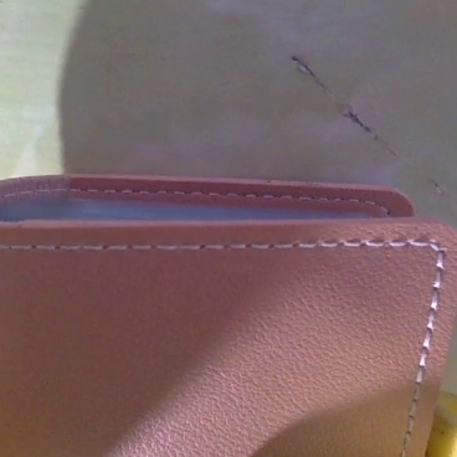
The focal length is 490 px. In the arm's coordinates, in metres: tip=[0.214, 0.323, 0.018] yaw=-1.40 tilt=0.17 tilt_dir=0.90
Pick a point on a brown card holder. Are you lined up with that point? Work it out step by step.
Brown card holder: at (190, 349)
Where the gripper would land: (196, 414)
Offset right in the image ≈ 0.002 m
Offset up in the image ≈ 0.029 m
Image right, in the arm's axes = (cos(yaw), sin(yaw)) = (cos(-1.40), sin(-1.40)) = (0.170, -0.985)
Image up, in the arm's axes = (-sin(yaw), cos(yaw)) = (0.985, 0.170)
Move = offset right × image right + offset up × image up = 0.002 × (0.170, -0.985) + 0.029 × (0.985, 0.170) = (0.029, 0.003) m
Goal = tip + move = (0.214, 0.323) + (0.029, 0.003) = (0.243, 0.326) m
Length of the move = √(0.029² + 0.003²) = 0.029 m
Lined up (within 0.02 m)? 0.029 ≥ 0.02, so no
